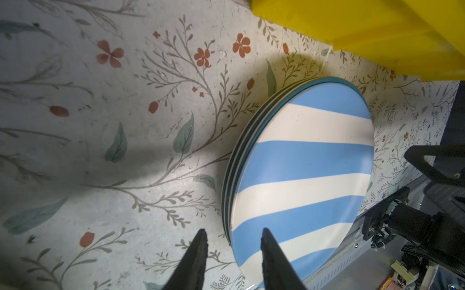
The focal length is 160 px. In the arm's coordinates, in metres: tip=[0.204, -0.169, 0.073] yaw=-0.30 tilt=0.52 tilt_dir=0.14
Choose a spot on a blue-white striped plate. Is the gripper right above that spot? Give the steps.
Blue-white striped plate: at (301, 165)
Where the gripper would land: (199, 188)
Error right in the image ≈ 0.092 m
Error up in the image ≈ 0.016 m
Image right, in the arm's axes = (cos(yaw), sin(yaw)) = (cos(-0.30), sin(-0.30)) = (0.955, -0.296)
Image up, in the arm's axes = (-sin(yaw), cos(yaw)) = (0.296, 0.955)
Move = error right * image right + error up * image up = 0.092 * (0.955, -0.296) + 0.016 * (0.296, 0.955) = (0.093, -0.012) m
Goal = tip + move = (0.204, -0.169) + (0.093, -0.012) = (0.297, -0.181) m
Distance to move = sqrt(0.093^2 + (-0.012)^2) = 0.094 m
Lined up (within 0.02 m)? 0.094 >= 0.02, so no
